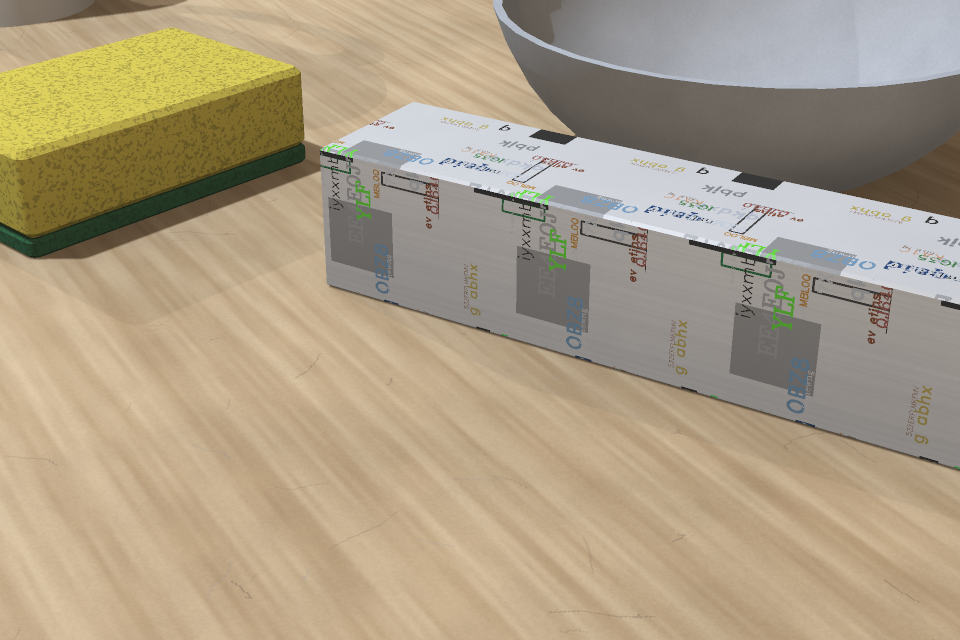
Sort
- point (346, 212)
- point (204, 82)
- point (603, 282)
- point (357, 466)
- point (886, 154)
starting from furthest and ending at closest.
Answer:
point (204, 82)
point (886, 154)
point (346, 212)
point (603, 282)
point (357, 466)

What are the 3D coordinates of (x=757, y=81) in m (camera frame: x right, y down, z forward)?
(0.102, -0.088, 0.559)

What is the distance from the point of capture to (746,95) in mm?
421

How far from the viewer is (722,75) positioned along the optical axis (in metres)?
0.56

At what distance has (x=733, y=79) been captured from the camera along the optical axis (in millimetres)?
560

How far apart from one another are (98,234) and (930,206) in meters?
0.26

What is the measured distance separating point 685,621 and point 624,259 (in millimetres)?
105

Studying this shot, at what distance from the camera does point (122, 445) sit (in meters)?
0.36

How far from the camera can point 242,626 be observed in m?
0.30

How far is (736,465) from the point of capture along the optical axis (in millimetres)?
348

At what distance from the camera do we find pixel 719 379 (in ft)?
1.22

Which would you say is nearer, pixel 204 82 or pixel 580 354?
pixel 580 354

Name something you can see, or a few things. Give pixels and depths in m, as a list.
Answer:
- bowl (752, 50): 0.564 m

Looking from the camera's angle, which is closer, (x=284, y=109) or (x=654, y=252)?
(x=654, y=252)

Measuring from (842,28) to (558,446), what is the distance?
268mm

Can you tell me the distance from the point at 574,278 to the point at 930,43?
0.711 ft

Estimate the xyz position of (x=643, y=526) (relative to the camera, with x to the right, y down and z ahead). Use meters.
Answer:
(0.035, 0.045, 0.327)

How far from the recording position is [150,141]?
46.4 centimetres
